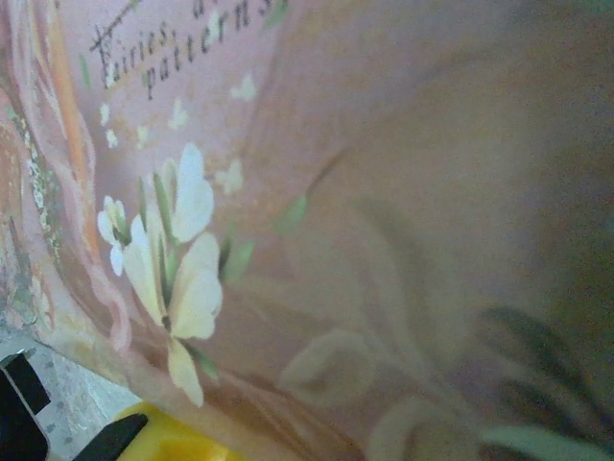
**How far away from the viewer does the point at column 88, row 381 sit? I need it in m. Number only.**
0.409

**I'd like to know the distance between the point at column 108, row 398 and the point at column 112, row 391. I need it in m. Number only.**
0.021

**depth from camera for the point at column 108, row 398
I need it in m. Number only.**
0.367

